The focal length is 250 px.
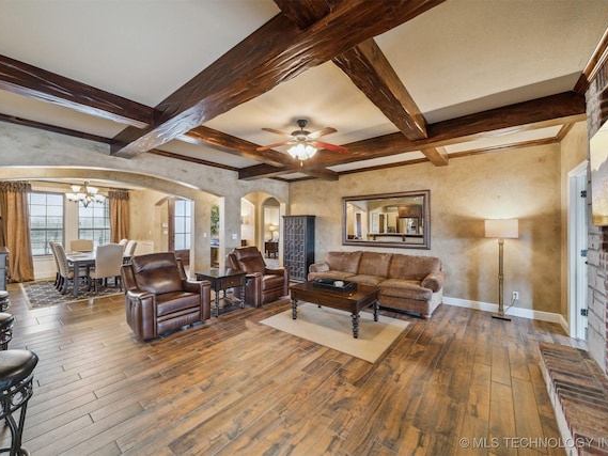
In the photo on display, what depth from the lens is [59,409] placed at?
2.05 m

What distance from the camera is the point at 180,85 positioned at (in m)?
2.42

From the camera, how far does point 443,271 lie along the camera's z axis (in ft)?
14.8

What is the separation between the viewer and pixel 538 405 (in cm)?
194

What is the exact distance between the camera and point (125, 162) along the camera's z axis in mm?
4126

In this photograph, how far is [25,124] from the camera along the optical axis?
3298 millimetres

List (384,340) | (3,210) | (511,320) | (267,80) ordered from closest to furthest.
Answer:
(267,80)
(384,340)
(511,320)
(3,210)

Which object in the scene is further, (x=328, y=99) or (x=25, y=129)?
(x=25, y=129)

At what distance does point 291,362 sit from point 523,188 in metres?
4.33

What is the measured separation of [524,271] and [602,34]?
337 cm

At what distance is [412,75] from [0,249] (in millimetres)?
8618

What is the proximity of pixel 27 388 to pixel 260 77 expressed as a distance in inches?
98.3

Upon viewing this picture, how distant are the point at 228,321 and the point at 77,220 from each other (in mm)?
6732

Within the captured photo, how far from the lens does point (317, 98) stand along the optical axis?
8.37 ft

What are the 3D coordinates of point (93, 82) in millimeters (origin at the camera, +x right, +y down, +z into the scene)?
(-1889, -1311, 2358)

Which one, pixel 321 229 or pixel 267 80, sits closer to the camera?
pixel 267 80

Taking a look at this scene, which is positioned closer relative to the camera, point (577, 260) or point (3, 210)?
point (577, 260)

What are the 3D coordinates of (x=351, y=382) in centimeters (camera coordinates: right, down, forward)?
(44, 141, 229)

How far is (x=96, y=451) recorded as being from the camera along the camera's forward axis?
1.66 meters

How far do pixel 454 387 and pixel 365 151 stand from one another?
3094mm

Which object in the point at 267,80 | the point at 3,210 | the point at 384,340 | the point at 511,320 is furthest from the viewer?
the point at 3,210

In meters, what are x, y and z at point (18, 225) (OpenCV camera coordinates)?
(-6.93, -0.05, 6.45)

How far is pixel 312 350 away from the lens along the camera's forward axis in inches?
114
